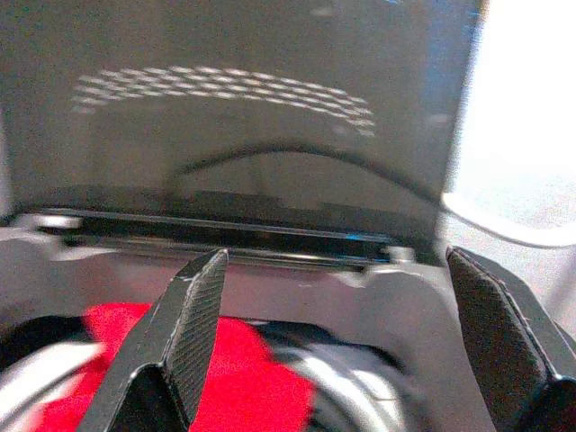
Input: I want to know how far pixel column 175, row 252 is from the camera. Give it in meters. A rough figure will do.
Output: 0.36m.
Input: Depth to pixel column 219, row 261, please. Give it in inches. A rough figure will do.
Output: 4in.
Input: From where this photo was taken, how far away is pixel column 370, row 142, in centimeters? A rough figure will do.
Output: 33cm.
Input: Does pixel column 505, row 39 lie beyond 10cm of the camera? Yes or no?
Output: Yes.
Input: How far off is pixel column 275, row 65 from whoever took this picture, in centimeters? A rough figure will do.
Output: 31cm.
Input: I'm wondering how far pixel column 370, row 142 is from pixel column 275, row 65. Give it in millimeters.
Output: 108mm.
